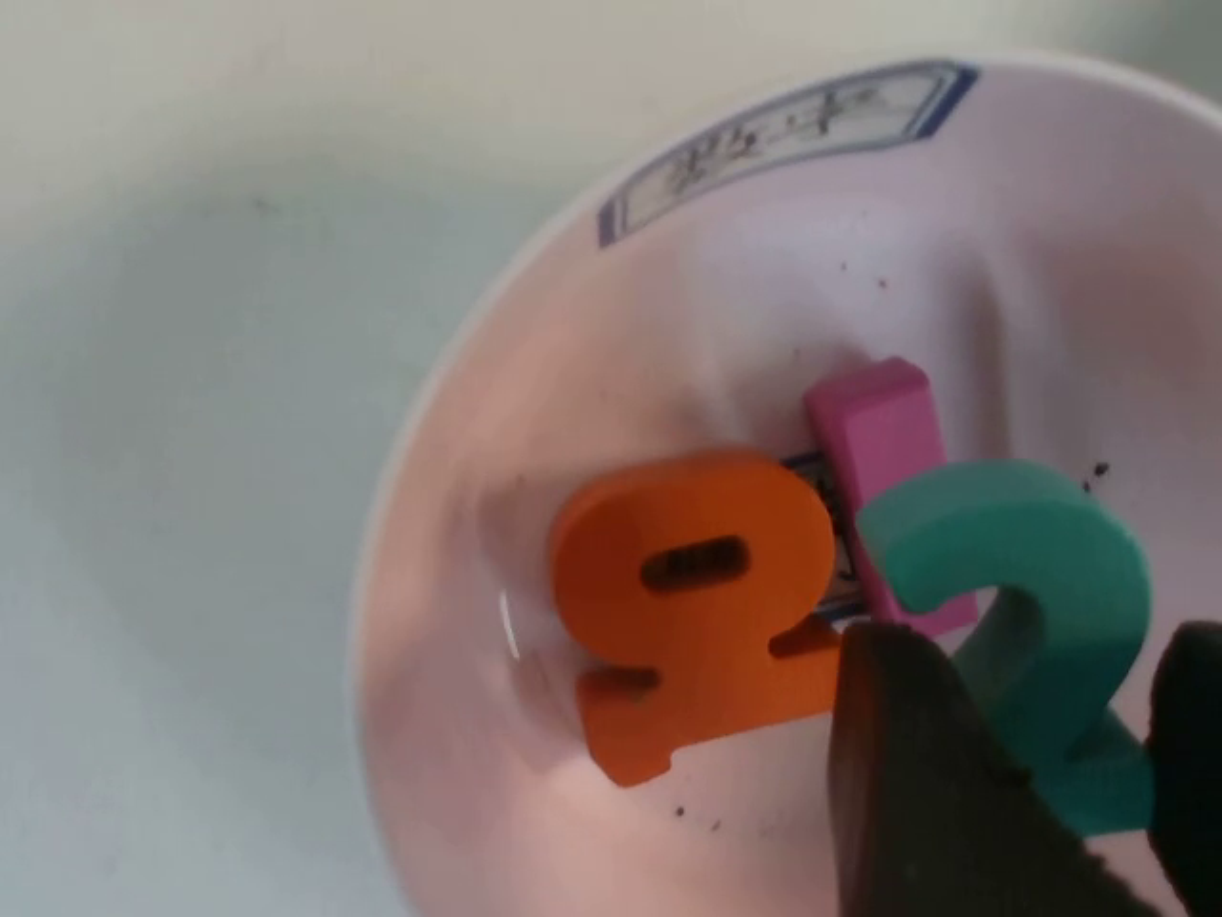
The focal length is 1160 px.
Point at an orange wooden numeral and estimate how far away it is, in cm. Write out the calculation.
Position in the image: (688, 600)
Edges: (669, 461), (731, 733)
Span in the image = sqrt((731 - 669)**2 + (733 - 461)**2) = 279 px
Actual span ~ 3.7 cm
Distance = focal length * actual span / span in the image = 1160 * 3.7 / 279 = 15.4 cm
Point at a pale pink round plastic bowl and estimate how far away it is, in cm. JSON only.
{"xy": [573, 342], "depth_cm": 15.4}
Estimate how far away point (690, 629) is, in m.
0.15
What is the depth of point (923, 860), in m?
0.07
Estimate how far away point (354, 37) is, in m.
0.15
